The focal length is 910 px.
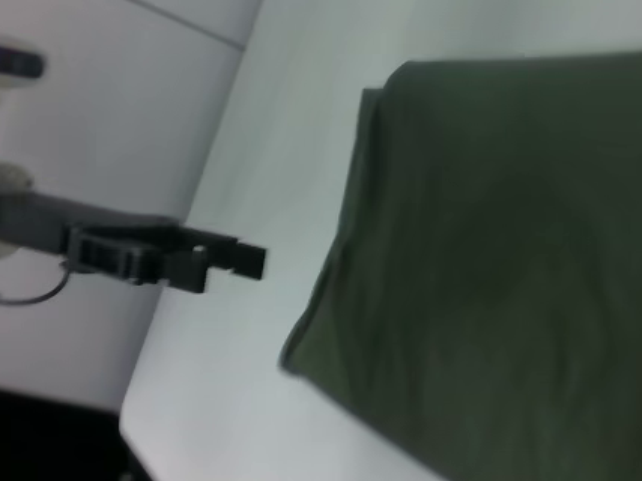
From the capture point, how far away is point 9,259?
0.90 metres

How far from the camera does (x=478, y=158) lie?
1.643 ft

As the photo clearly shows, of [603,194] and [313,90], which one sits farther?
[313,90]

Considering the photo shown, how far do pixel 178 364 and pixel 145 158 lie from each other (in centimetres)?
22.6

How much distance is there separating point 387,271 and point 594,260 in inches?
6.34

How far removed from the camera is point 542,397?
16.27 inches

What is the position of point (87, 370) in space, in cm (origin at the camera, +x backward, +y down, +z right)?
(-95.9, 13.3, -23.9)

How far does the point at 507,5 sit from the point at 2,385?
647 millimetres

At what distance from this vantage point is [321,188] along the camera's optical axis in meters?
0.68

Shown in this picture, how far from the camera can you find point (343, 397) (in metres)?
0.56

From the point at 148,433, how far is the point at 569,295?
0.54 meters

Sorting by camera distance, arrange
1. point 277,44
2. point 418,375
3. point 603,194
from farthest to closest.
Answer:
point 277,44 → point 418,375 → point 603,194

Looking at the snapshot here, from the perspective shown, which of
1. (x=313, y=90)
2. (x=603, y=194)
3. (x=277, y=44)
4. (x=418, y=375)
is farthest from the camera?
(x=277, y=44)

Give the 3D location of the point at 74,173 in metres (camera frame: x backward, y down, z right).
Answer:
(-0.912, -0.067, -0.243)

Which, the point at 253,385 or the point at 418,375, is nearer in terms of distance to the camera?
the point at 418,375

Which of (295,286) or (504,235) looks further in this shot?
(295,286)

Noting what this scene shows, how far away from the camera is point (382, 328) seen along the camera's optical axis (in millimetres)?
532

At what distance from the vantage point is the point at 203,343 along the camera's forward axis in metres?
0.80

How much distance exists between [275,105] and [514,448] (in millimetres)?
462

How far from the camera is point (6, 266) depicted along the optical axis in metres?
0.90

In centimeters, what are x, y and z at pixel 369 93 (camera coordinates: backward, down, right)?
(-61.5, -10.0, 3.3)

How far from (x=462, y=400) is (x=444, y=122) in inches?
6.69

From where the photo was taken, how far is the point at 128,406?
92.7 cm
